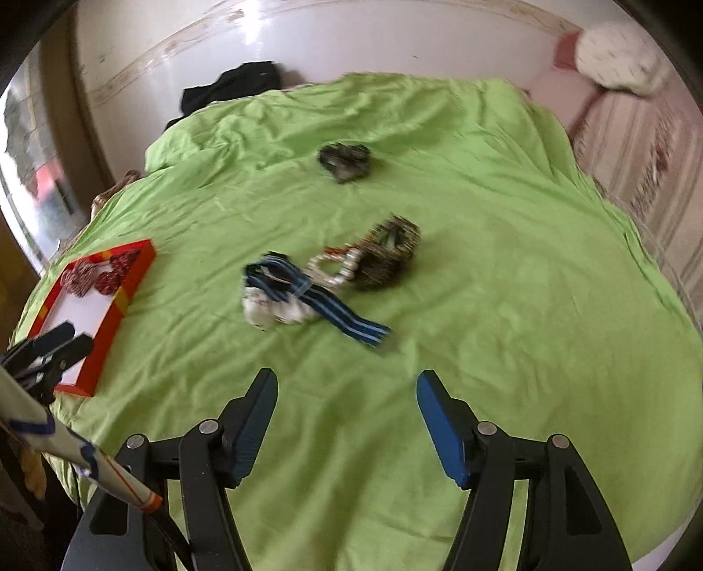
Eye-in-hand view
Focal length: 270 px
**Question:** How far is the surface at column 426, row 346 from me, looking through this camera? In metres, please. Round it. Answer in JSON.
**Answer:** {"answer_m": 0.22}

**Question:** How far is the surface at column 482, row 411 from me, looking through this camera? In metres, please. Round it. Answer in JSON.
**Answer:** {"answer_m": 0.17}

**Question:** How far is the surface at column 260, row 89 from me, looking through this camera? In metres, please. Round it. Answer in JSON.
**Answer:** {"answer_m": 0.55}

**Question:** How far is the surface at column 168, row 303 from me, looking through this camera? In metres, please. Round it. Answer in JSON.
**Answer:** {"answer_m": 0.28}

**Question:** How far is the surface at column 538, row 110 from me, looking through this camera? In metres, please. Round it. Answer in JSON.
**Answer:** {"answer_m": 0.39}

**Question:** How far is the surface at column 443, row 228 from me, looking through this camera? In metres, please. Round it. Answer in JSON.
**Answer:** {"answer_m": 0.33}

